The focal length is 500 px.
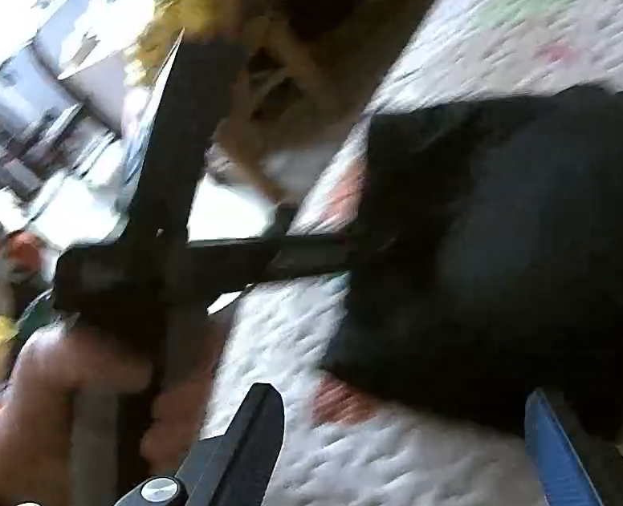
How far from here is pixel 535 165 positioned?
0.21 metres

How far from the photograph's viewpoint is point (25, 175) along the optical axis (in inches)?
103.27

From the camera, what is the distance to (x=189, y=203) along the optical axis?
0.17m

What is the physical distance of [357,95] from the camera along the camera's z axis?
112.5 cm

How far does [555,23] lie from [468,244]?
0.25m

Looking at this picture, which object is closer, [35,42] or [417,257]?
[417,257]

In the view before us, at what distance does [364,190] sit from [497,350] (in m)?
0.12

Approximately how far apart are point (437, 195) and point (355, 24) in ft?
4.25

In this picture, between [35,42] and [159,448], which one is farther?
[35,42]

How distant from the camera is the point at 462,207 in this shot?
233 millimetres

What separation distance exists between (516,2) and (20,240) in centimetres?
141.0

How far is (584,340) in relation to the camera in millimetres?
174

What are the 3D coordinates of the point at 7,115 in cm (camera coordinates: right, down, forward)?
(-197.9, -86.1, 263.3)

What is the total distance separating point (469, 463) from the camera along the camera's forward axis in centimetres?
20.6

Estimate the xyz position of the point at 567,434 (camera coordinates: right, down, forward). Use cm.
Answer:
(5.0, 3.7, 8.5)

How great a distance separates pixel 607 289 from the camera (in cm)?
17.3

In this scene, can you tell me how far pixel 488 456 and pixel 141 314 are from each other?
161 millimetres

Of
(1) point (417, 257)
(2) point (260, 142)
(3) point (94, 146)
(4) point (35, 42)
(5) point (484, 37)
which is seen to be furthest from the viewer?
(3) point (94, 146)

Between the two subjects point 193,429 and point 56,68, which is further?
point 56,68

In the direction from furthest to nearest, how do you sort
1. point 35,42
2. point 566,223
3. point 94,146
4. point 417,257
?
1. point 94,146
2. point 35,42
3. point 417,257
4. point 566,223

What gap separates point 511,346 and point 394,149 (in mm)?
127

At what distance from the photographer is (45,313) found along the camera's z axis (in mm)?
1028

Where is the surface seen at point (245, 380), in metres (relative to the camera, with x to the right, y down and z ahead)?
(-0.048, 0.089, 0.338)
